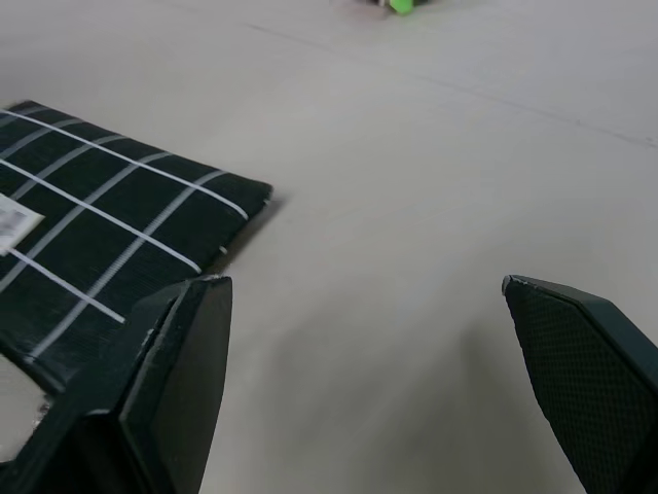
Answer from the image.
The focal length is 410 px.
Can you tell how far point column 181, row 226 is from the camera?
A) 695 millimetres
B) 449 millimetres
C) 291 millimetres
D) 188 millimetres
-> D)
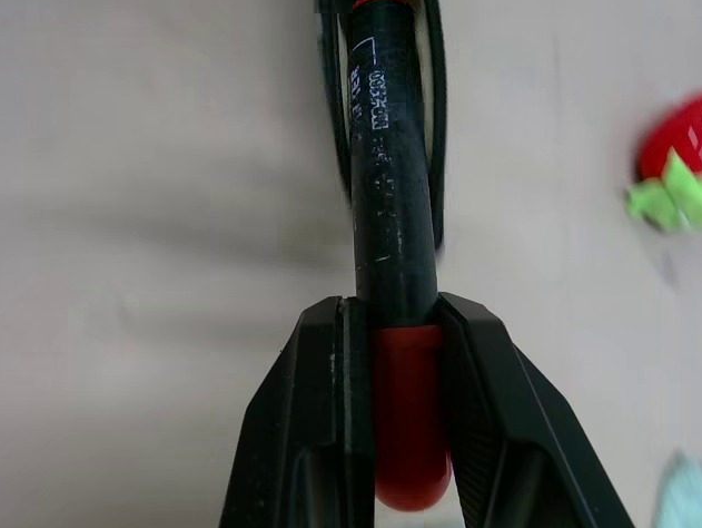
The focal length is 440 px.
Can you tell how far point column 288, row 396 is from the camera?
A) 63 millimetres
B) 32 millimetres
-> A)
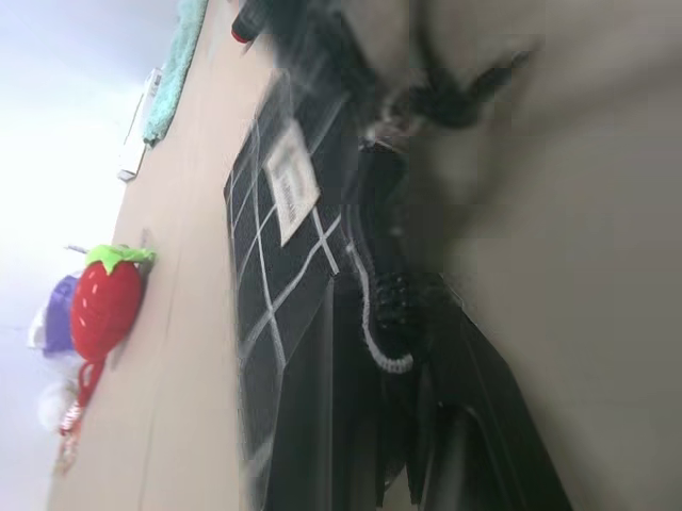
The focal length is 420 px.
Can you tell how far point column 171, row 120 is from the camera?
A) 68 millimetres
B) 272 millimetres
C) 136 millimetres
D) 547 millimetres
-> D)
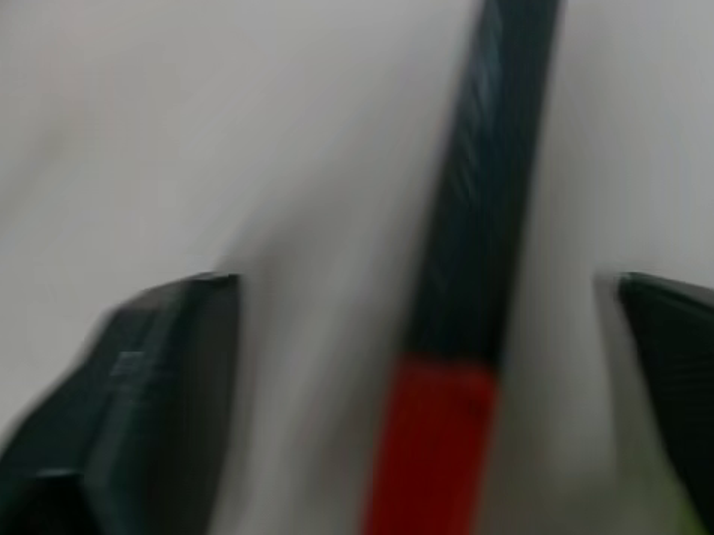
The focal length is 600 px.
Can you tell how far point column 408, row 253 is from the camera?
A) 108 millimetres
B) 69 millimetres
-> A)
